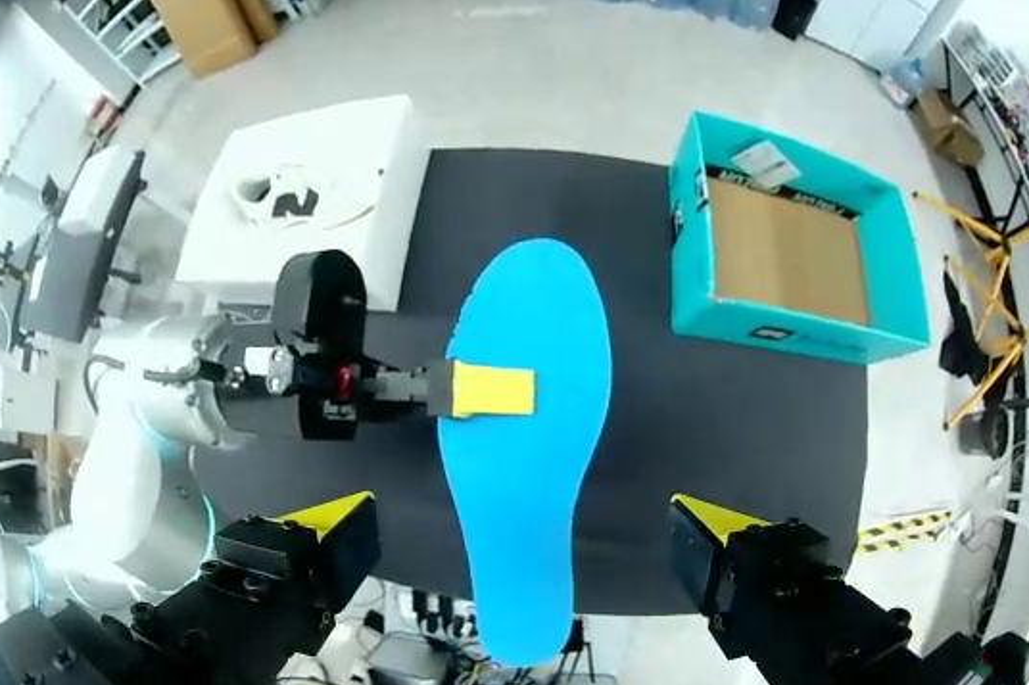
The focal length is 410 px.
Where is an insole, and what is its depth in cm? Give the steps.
Location: (532, 309)
Edges: (439, 441), (588, 460)
Apparent span = √((588 - 439)² + (460 - 441)²) = 150 px
True span ≈ 7.7 cm
Distance = focal length · true span / apparent span = 410 · 7.7 / 150 = 21.0 cm
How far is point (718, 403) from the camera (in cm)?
52.9
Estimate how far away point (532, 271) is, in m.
0.22
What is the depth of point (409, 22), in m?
1.74
